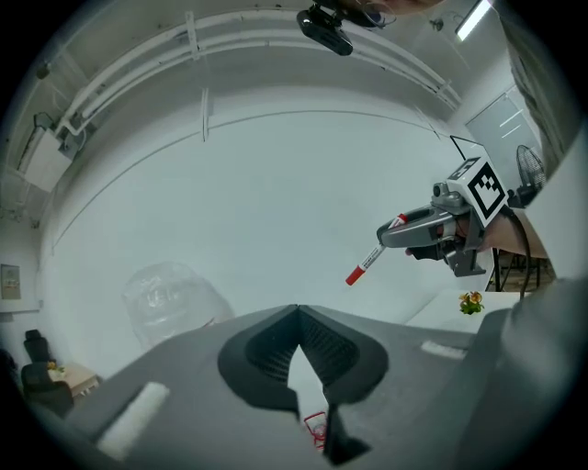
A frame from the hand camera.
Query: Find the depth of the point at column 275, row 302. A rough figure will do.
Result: 51 centimetres
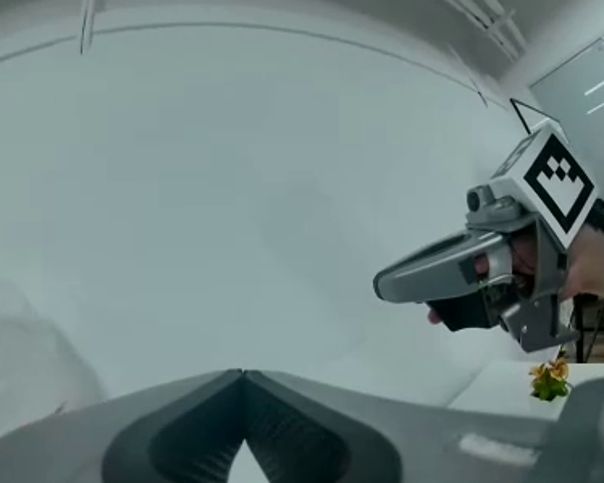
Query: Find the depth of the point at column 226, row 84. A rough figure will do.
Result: 57 centimetres
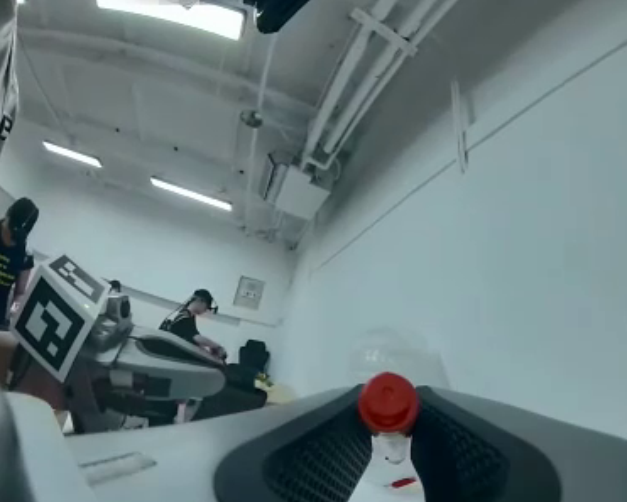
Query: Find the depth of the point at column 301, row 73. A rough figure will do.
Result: 216 centimetres
